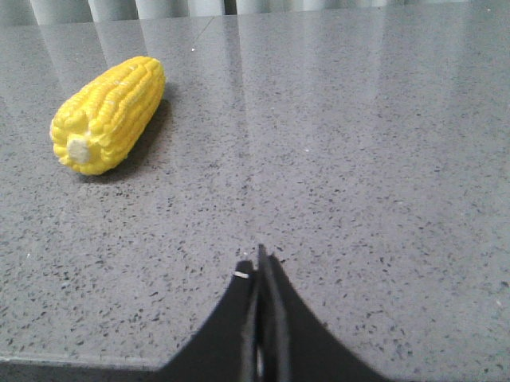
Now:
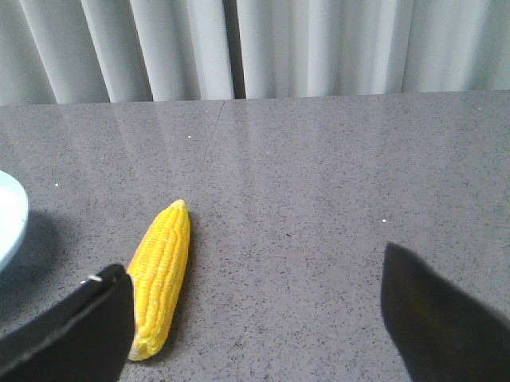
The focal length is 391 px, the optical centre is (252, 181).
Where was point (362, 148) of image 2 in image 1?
[363, 37]
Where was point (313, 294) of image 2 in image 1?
[304, 128]
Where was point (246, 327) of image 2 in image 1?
[224, 154]
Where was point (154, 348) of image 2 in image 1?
[108, 153]
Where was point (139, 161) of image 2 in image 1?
[117, 53]
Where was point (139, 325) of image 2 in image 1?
[90, 117]
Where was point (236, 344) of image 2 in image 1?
[211, 166]
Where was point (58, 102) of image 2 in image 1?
[39, 23]
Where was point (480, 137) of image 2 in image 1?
[491, 25]
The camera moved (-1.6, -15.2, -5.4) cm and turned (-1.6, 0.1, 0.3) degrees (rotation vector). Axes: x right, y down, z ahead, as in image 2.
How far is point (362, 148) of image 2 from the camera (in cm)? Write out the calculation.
Same point in image 1: (363, 37)
Lens distortion: small
Corrected for the turn = (363, 37) rotated by (1.6, -0.1, -0.3) degrees = (363, 24)
Disparity in y = 24 - 148 = -124 px
Pixels from centre = 24 - 181 = -157 px
Depth = (focal length × move down - pixels from centre × move ahead) / disparity = (391 × (-15.2) - (-157) × (-5.4)) / (-124) = (-5943.2 - 847.8) / (-124) = -6791 / (-124) = 54.8 cm
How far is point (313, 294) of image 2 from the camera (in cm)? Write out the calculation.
Same point in image 1: (304, 128)
Lens distortion: small
Corrected for the turn = (304, 128) rotated by (1.6, -0.1, -0.3) degrees = (303, 117)
Disparity in y = 117 - 294 = -177 px
Pixels from centre = 117 - 181 = -64 px
Depth = (focal length × move down - pixels from centre × move ahead) / disparity = (391 × (-15.2) - (-64) × (-5.4)) / (-177) = (-5943.2 - 345.6) / (-177) = -6288.8 / (-177) = 35.5 cm
